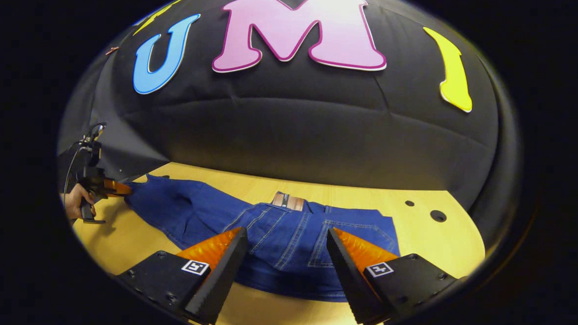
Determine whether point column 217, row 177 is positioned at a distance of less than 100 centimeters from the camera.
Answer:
yes
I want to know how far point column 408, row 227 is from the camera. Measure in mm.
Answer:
236 millimeters or so.
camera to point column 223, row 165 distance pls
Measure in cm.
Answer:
Around 49.8 centimeters.
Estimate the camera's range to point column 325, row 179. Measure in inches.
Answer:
That's 17.2 inches.
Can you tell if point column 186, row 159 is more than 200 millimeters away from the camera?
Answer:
yes
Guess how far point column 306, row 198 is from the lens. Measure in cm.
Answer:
Looks like 39.8 centimeters.
